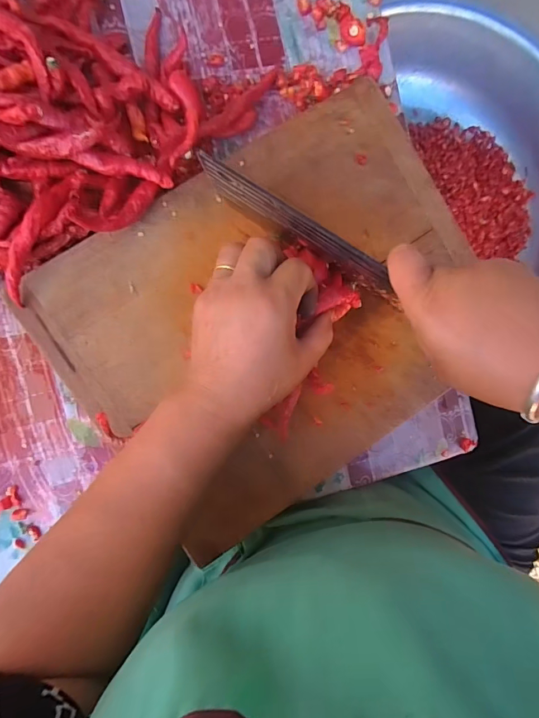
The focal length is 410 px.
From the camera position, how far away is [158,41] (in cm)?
35.0

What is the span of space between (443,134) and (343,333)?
2.271ft

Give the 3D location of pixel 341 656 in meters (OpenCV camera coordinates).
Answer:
(0.027, 0.113, 0.147)

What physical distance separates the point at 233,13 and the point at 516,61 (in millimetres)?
602

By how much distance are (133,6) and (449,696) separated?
48.8 centimetres

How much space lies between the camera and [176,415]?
25.7 cm

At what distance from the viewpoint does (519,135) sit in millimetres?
764

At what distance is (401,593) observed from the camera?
17.2 cm

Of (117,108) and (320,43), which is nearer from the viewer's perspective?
(117,108)

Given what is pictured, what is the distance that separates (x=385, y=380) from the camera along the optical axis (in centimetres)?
34.1

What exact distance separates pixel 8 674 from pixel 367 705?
191 mm

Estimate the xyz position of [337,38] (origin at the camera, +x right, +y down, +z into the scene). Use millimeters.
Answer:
(61, -275, 360)

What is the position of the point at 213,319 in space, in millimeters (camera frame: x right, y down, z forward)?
(-35, -24, 266)

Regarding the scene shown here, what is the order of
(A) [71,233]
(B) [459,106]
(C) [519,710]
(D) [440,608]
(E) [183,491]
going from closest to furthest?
(C) [519,710] → (D) [440,608] → (E) [183,491] → (A) [71,233] → (B) [459,106]

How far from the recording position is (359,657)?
5.72 inches

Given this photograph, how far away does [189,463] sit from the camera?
25.2 centimetres

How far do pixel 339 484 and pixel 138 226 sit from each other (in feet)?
0.889

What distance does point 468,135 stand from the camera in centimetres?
80.6

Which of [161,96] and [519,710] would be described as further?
[161,96]

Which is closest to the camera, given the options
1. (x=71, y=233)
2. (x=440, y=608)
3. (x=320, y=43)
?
(x=440, y=608)

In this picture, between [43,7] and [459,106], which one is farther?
[459,106]

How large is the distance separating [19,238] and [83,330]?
0.237ft

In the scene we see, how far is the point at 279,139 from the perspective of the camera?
1.099 feet
